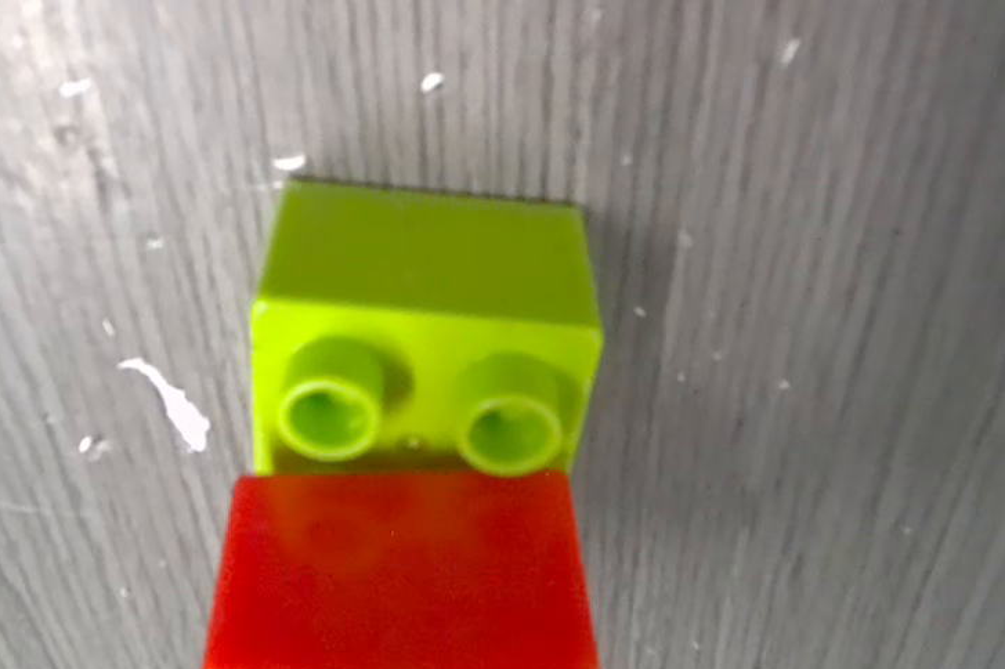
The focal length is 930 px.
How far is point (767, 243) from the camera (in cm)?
9.9
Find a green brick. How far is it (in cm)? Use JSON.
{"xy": [427, 299], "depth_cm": 8.4}
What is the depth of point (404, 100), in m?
0.091
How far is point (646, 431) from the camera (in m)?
0.116
